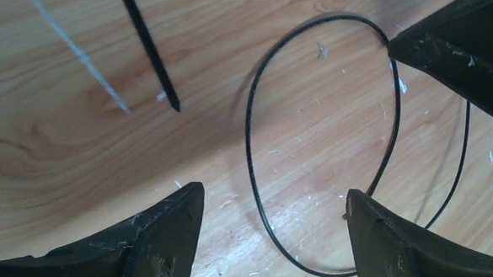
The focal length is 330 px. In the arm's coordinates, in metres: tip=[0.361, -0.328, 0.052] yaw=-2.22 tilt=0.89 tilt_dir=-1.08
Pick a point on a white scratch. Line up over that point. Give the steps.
White scratch: at (83, 56)
Where the gripper would land: (243, 179)
Gap right in the picture ~ -0.077 m
Gap up in the picture ~ 0.058 m
Picture right, in the arm's axes = (cos(yaw), sin(yaw)) = (cos(-2.22), sin(-2.22)) = (-0.605, -0.797)
Picture up, in the arm's axes = (-sin(yaw), cos(yaw)) = (0.797, -0.605)
Move = gap right * picture right + gap up * picture up = -0.077 * (-0.605, -0.797) + 0.058 * (0.797, -0.605) = (0.093, 0.026) m
New position = tip + move = (0.361, -0.328) + (0.093, 0.026) = (0.454, -0.302) m
Length of the move = sqrt(0.093**2 + 0.026**2) = 0.097 m
Lined up before moving (within 0.02 m)? 0.097 >= 0.02, so no
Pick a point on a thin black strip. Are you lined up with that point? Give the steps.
Thin black strip: at (137, 22)
Where the gripper would land: (243, 179)
Gap right in the picture ~ -0.054 m
Gap up in the picture ~ 0.076 m
Picture right, in the arm's axes = (cos(yaw), sin(yaw)) = (cos(-2.22), sin(-2.22)) = (-0.605, -0.797)
Picture up, in the arm's axes = (-sin(yaw), cos(yaw)) = (0.797, -0.605)
Move = gap right * picture right + gap up * picture up = -0.054 * (-0.605, -0.797) + 0.076 * (0.797, -0.605) = (0.093, -0.003) m
New position = tip + move = (0.361, -0.328) + (0.093, -0.003) = (0.454, -0.331) m
Length of the move = sqrt(0.093**2 + (-0.003)**2) = 0.093 m
Lined up (within 0.02 m)? 0.093 >= 0.02, so no
